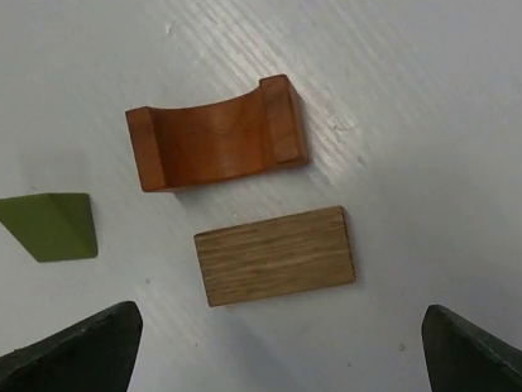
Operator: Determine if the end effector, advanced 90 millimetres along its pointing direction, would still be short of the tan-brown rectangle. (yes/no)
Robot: no
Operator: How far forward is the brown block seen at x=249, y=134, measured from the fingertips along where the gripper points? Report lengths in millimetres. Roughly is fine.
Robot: about 72 millimetres
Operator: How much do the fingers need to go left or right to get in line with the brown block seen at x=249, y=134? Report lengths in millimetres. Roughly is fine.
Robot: left by 13 millimetres
